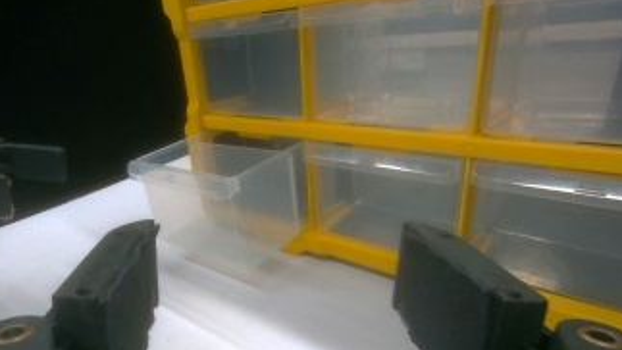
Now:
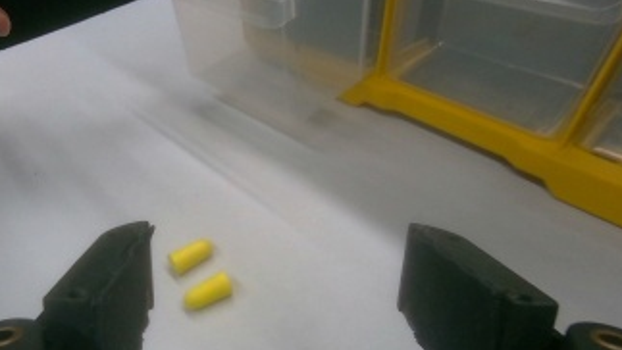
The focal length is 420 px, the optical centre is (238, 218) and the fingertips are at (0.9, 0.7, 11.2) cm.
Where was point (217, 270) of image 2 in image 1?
out of view
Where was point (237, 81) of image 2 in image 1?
[199, 242]
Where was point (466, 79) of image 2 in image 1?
[379, 227]
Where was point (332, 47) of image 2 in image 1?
[271, 210]
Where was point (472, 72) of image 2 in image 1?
[382, 221]
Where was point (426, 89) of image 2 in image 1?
[350, 236]
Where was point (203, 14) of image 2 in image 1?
[169, 193]
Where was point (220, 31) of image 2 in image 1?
[183, 205]
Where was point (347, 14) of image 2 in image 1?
[279, 187]
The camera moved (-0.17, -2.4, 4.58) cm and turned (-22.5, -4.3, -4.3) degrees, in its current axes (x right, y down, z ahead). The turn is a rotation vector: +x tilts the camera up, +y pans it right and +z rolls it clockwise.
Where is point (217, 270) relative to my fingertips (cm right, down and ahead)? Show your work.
Match in image 1: out of view, so can't triangulate
Estimated depth: about 22.6 cm
Right of the camera = (x - centre x) * depth / focal length = (217 - 238) * 22.6 / 420 = -1.1 cm
Down from the camera = (y - centre y) * depth / focal length = (270 - 218) * 22.6 / 420 = 2.8 cm
Offset = (right, down, depth) - fingertips = (-1.1, 2.8, 22.6) - (0.9, 0.7, 11.2) = (-2.0, 2.1, 11.4) cm
Between the fingers? no
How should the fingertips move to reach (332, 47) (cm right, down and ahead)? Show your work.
Match in image 1: (271, 210)
Lens distortion: small
Corrected for the turn = (271, 210) rotated by (22.5, 4.3, 4.3) degrees = (315, 38)
Shift in x = 315 - 332 = -17 px
Pixels from centre = 315 - 238 = 77 px
Depth = (focal length * move right - pixels from centre * move ahead) / shift = (420 * (-0.17) - 77 * 4.58) / (-17) = (-71.4 - 352.66) / (-17) = -424.06 / (-17) = 24.9 cm
Right of the camera: about 5.6 cm
Down from the camera: about -10.3 cm
Offset = (right, down, depth) - fingertips = (5.6, -10.3, 24.9) - (0.9, 0.7, 11.2) = (4.7, -11.0, 13.7) cm
Between the fingers? no
